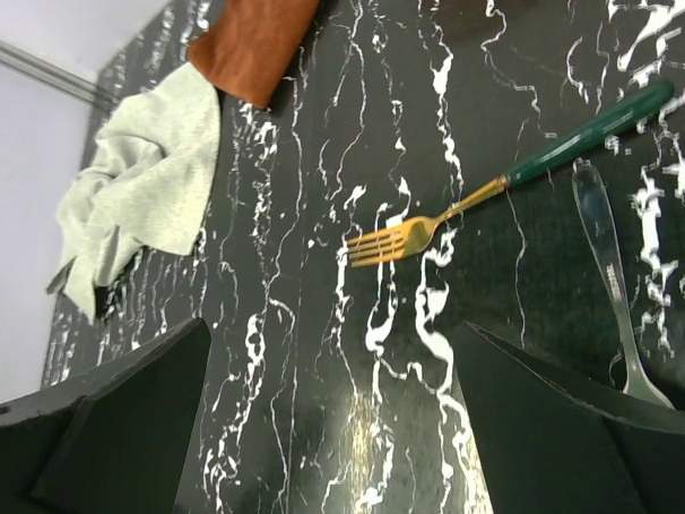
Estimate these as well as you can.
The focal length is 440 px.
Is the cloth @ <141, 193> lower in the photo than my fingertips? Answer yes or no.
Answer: No
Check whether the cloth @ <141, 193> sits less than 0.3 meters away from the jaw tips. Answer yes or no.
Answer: No
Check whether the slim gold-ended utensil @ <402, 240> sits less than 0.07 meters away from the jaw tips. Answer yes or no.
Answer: No
